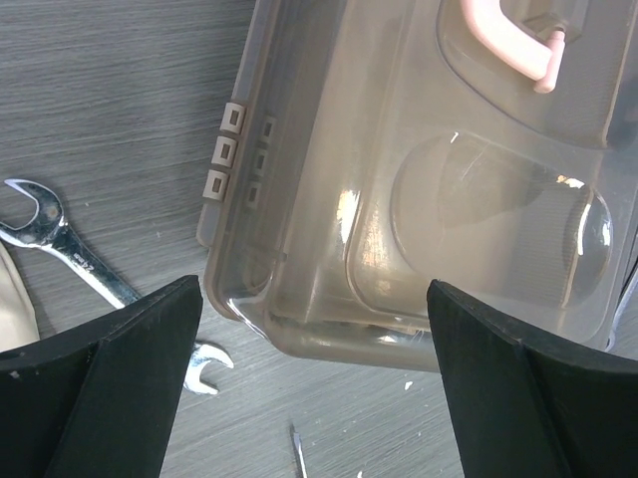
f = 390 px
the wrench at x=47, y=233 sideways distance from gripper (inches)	7.7 to the left
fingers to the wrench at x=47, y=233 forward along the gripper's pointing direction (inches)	4.0
